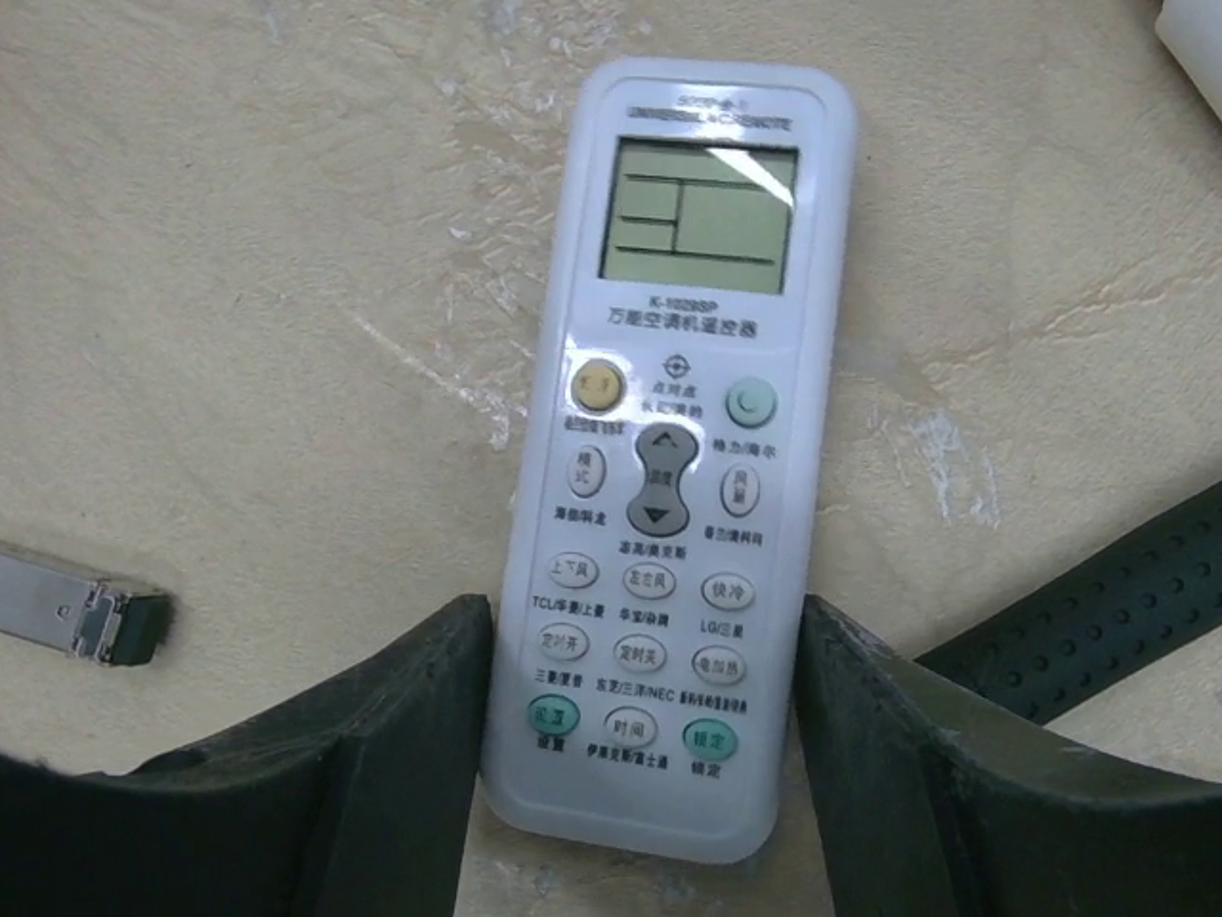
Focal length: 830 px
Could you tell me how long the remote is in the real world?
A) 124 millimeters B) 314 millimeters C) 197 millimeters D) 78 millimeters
A
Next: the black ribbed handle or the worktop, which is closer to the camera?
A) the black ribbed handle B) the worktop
A
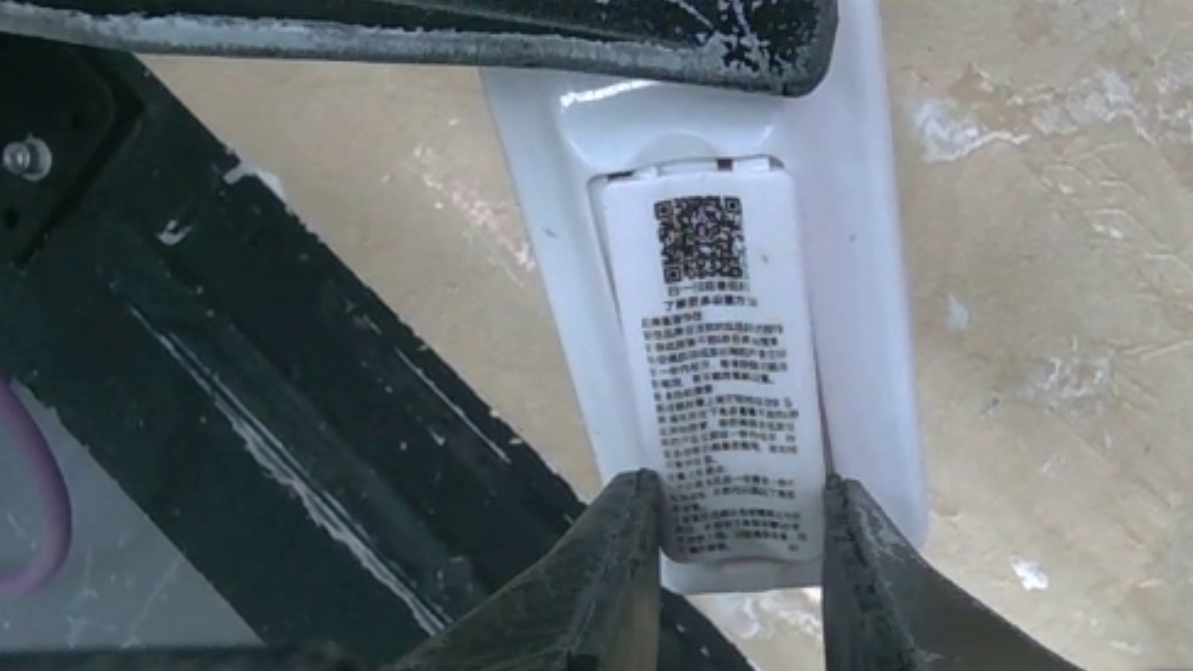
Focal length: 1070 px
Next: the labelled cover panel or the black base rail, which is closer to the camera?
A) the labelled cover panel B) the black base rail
A
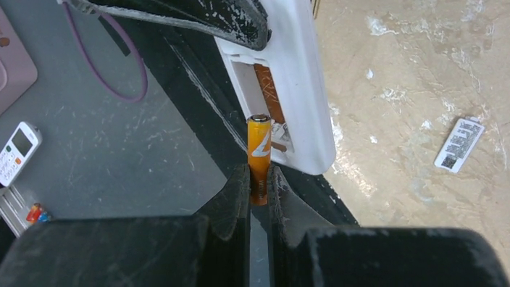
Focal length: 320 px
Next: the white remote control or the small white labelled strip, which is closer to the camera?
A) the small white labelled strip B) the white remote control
B
